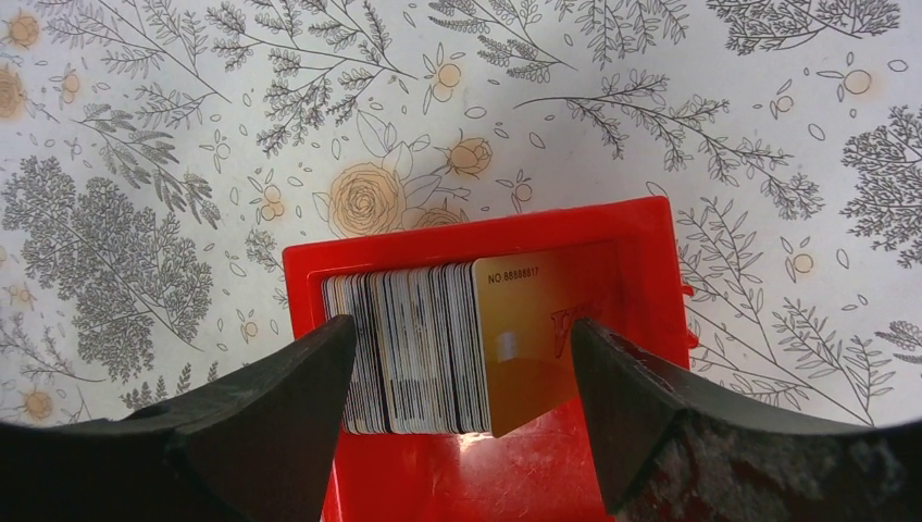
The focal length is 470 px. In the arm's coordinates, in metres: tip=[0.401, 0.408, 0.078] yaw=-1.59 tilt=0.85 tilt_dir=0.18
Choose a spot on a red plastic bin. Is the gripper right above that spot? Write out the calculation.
Red plastic bin: pixel (520, 475)
Where the gripper would land: (462, 324)
Error right in the image ≈ 0.010 m
Error up in the image ≈ -0.083 m
Image right, in the arm's axes = (cos(yaw), sin(yaw)) = (cos(-1.59), sin(-1.59)) = (-0.019, -1.000)
Image up, in the arm's axes = (-sin(yaw), cos(yaw)) = (1.000, -0.019)
Move = error right * image right + error up * image up = 0.010 * (-0.019, -1.000) + (-0.083) * (1.000, -0.019) = (-0.083, -0.008) m
Goal = tip + move = (0.401, 0.408) + (-0.083, -0.008) = (0.318, 0.400) m
Distance to move = sqrt((-0.083)^2 + (-0.008)^2) = 0.083 m
Lined up (within 0.02 m)? 0.083 >= 0.02, so no
